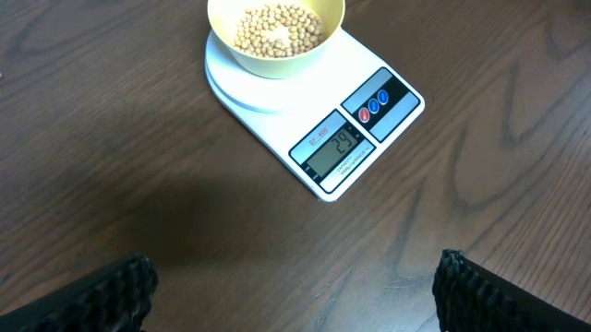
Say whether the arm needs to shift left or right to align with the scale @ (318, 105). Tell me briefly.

Confirmed: right.

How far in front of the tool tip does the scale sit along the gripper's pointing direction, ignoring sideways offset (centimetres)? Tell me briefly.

Looks like 21.9 cm.

